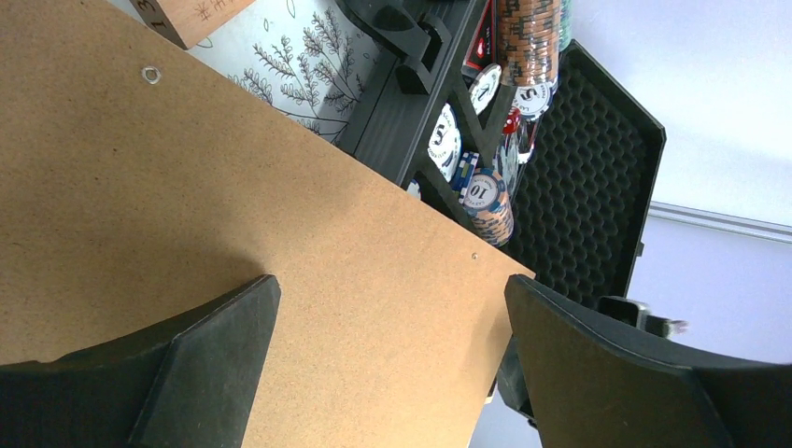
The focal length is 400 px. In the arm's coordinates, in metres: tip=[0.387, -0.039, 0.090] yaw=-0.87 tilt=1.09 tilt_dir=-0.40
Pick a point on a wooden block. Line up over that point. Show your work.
Wooden block: at (185, 19)
Going straight down, the gripper lands at: (324, 256)
Offset right in the picture ≈ -0.017 m
Offset up in the picture ≈ 0.087 m
Picture right, in the arm's axes = (cos(yaw), sin(yaw)) = (cos(-0.87), sin(-0.87)) = (0.645, -0.764)
Picture up, in the arm's axes = (-sin(yaw), cos(yaw)) = (0.764, 0.645)
Move = offset right × picture right + offset up × picture up = -0.017 × (0.645, -0.764) + 0.087 × (0.764, 0.645) = (0.056, 0.069) m
Goal = tip + move = (0.387, -0.039) + (0.056, 0.069) = (0.443, 0.030) m
Length of the move = √(0.056² + 0.069²) = 0.089 m
Lined up before moving (within 0.02 m)? 0.089 ≥ 0.02, so no
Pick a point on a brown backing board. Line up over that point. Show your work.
Brown backing board: at (176, 193)
Going straight down, the gripper lands at: (324, 256)
Offset right in the picture ≈ -0.045 m
Offset up in the picture ≈ 0.040 m
Picture right, in the arm's axes = (cos(yaw), sin(yaw)) = (cos(-0.87), sin(-0.87)) = (0.645, -0.764)
Picture up, in the arm's axes = (-sin(yaw), cos(yaw)) = (0.764, 0.645)
Move = offset right × picture right + offset up × picture up = -0.045 × (0.645, -0.764) + 0.040 × (0.764, 0.645) = (0.002, 0.060) m
Goal = tip + move = (0.387, -0.039) + (0.002, 0.060) = (0.389, 0.021) m
Length of the move = √(0.002² + 0.060²) = 0.060 m
Lined up before moving (within 0.02 m)? 0.060 ≥ 0.02, so no
